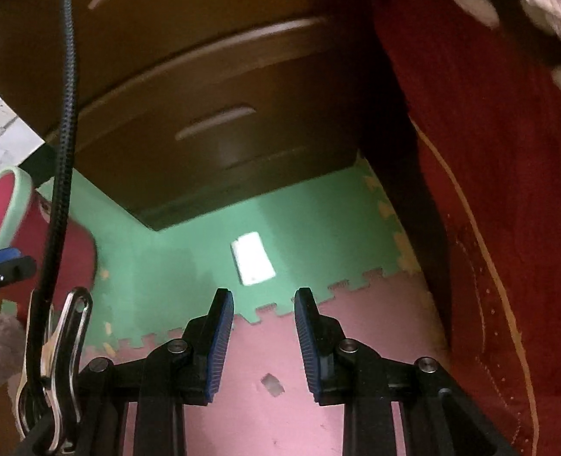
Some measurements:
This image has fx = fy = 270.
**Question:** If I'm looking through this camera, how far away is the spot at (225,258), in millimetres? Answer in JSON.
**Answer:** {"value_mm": 448}

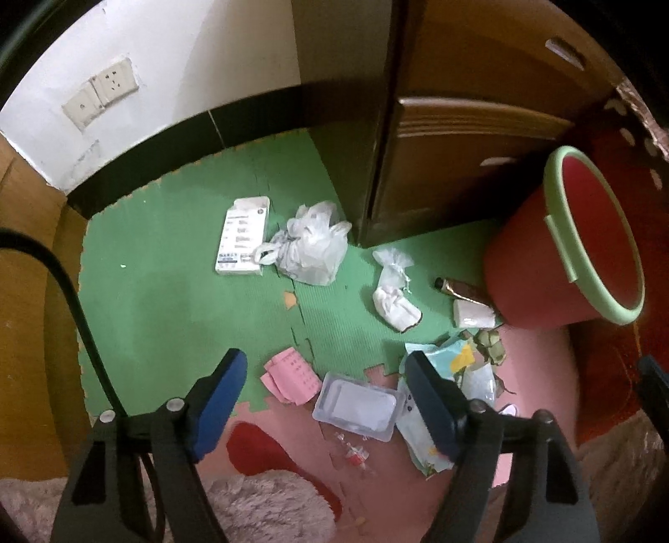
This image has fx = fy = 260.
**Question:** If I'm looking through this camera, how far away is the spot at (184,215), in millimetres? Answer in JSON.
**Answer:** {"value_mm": 461}

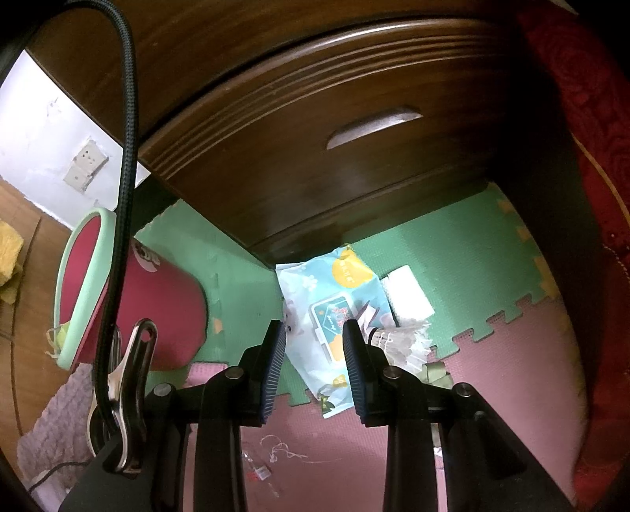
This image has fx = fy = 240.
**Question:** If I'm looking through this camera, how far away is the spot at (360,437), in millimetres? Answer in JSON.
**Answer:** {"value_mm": 269}

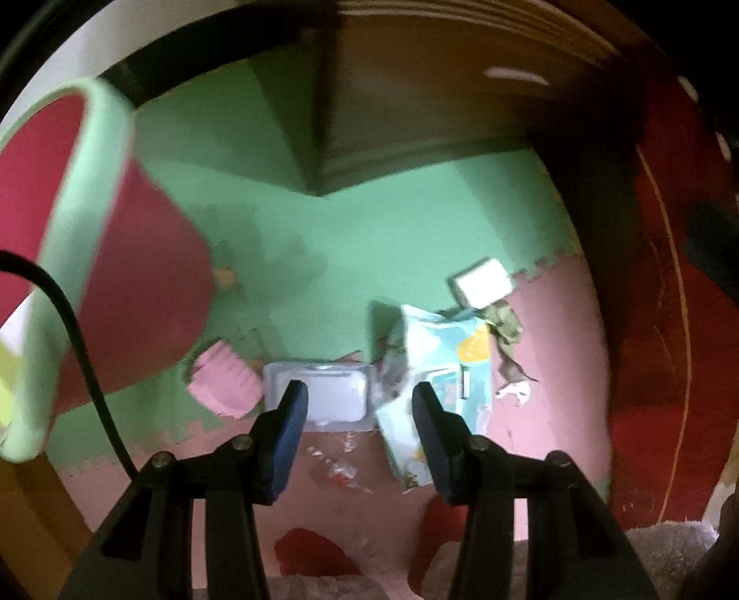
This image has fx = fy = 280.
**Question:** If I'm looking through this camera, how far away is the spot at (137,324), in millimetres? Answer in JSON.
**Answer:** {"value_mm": 155}

